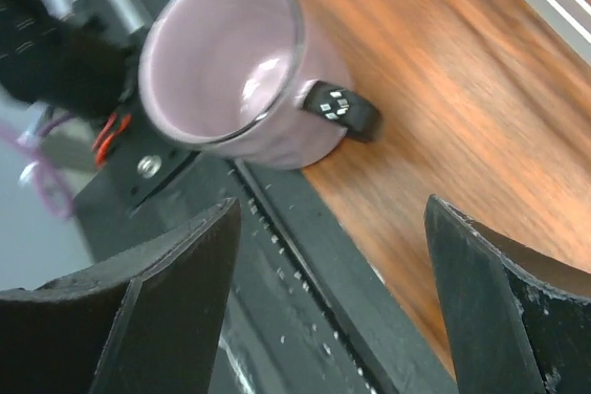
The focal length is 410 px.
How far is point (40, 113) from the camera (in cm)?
35.9
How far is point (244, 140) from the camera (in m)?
0.18
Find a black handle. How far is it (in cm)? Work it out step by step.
Location: (332, 102)
Endpoints: (310, 89), (380, 132)
Apparent size = sqrt((380 - 310)^2 + (132 - 89)^2) = 82 px
Actual size: about 3.9 cm
Depth = focal length * actual size / apparent size = 410 * 3.9 / 82 = 19.5 cm
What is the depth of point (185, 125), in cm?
20.5
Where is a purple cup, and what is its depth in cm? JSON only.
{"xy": [244, 81], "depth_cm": 26.4}
